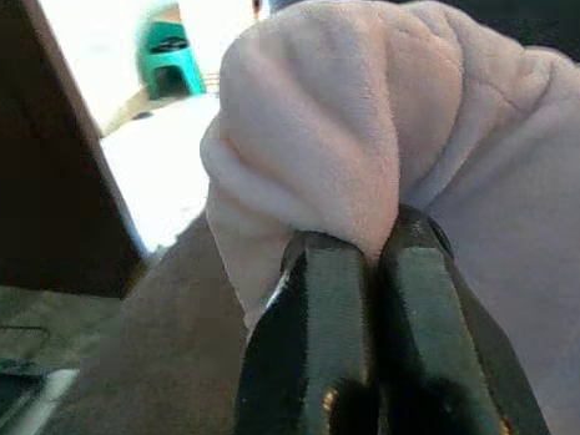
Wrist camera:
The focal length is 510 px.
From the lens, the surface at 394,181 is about 8.4 centimetres away.
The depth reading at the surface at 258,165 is 9.5 centimetres.
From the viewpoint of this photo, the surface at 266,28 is 9.6 centimetres away.
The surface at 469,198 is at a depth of 10.7 centimetres.
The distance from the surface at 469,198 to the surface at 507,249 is 1.3 centimetres.
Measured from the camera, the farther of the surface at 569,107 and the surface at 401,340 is the surface at 569,107.
